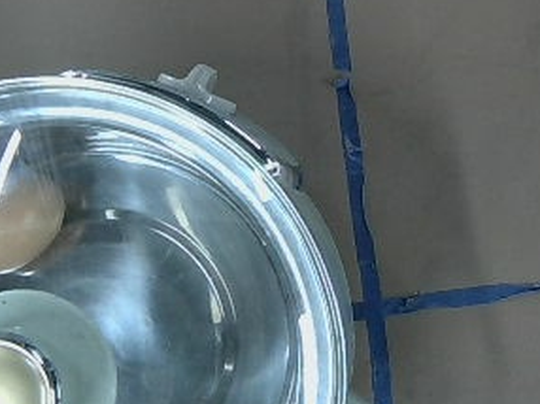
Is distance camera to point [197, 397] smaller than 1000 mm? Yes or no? yes
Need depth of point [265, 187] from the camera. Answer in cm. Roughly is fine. approximately 35 cm
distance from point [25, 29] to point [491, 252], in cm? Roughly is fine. approximately 29 cm
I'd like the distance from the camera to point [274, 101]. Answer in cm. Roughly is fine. approximately 49 cm
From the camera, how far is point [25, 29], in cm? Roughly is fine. approximately 50 cm
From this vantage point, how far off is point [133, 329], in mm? approximately 433 mm
